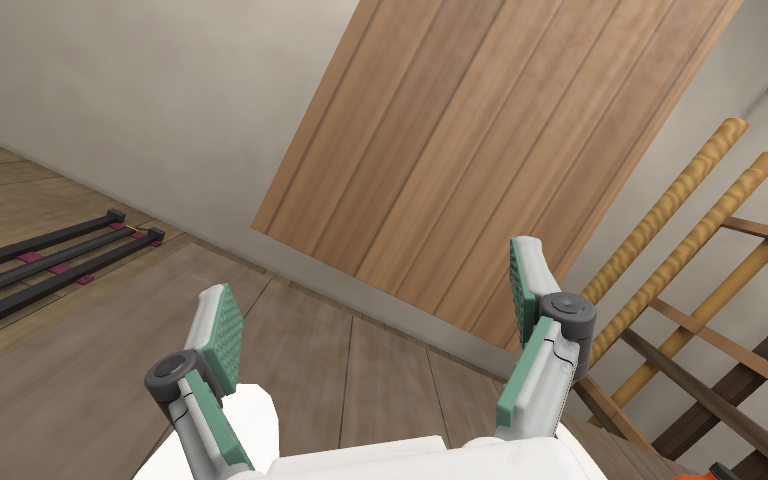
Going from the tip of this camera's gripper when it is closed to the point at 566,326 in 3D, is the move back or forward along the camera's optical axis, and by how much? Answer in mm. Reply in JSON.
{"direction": "back", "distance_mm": 62}

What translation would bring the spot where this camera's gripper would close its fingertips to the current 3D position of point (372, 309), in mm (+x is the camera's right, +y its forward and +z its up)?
(-75, 2030, -470)

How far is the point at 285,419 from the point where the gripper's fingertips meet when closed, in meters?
0.31

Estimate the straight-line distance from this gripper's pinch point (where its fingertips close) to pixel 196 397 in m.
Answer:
0.09

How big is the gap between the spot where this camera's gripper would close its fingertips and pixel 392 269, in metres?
0.65

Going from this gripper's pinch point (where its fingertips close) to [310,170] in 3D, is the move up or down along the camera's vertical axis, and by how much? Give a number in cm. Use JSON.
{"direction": "up", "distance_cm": 18.4}

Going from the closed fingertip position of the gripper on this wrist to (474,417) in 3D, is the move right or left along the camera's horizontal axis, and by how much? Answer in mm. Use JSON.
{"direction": "right", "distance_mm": 169}

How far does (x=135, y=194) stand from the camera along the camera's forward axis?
1870 millimetres

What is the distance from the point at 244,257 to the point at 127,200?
2.456ft

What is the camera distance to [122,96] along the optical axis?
169.8cm

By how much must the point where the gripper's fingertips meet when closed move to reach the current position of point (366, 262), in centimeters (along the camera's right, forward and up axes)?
(-3.8, 63.4, -3.7)

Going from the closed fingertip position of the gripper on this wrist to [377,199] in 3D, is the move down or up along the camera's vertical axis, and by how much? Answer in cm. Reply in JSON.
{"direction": "up", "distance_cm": 12.0}

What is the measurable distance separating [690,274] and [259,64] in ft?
8.64

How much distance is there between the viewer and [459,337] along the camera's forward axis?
2.29m

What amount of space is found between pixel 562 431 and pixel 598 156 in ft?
2.17

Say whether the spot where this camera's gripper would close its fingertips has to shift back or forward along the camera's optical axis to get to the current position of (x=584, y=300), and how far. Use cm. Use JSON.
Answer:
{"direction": "back", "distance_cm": 5.7}

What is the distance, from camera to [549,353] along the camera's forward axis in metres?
0.09

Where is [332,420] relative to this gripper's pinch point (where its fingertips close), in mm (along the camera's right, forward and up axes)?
(-60, 245, -213)

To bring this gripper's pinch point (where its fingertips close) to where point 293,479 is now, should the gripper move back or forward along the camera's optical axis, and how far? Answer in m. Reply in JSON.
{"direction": "back", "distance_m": 0.104}

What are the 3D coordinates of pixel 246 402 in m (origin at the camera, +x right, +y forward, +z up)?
(-0.159, 0.359, -0.188)
